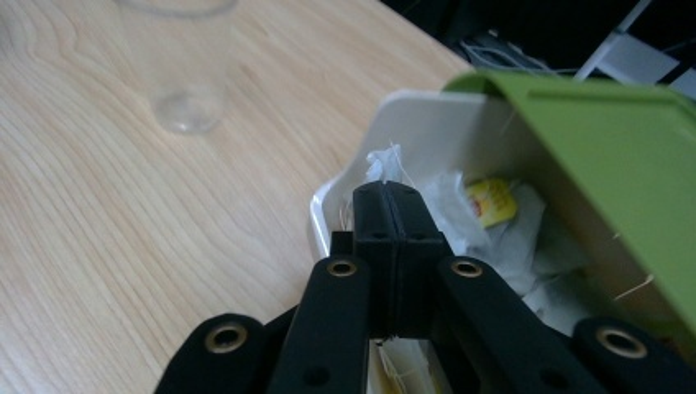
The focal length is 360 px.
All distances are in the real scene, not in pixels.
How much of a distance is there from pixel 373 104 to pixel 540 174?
0.591 ft

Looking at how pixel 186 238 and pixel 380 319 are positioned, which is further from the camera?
pixel 186 238

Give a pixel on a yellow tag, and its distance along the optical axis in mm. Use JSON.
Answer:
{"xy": [493, 201], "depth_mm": 191}

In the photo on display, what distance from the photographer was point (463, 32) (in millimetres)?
1612

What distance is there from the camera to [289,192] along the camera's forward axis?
0.809 feet

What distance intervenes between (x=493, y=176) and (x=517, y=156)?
1.7 cm

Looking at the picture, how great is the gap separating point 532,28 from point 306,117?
193.0 cm

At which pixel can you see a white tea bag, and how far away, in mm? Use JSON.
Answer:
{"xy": [383, 164], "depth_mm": 147}

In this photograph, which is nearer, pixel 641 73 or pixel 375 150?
pixel 375 150

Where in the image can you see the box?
(345, 192)

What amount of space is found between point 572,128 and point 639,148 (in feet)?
0.106

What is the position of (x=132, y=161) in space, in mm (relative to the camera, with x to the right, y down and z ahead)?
(-140, -23, 231)

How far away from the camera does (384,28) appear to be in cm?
43.2

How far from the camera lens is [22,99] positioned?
24.0 centimetres

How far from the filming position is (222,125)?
0.270 m

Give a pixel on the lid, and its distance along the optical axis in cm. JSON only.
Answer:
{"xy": [591, 140], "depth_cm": 13.9}

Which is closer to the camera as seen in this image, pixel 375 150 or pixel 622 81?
pixel 375 150

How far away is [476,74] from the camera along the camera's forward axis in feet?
0.476

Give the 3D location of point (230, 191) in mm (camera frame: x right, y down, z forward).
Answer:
(-77, -4, 236)

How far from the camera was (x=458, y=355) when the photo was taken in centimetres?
6.9

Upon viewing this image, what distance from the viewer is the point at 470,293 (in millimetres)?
66
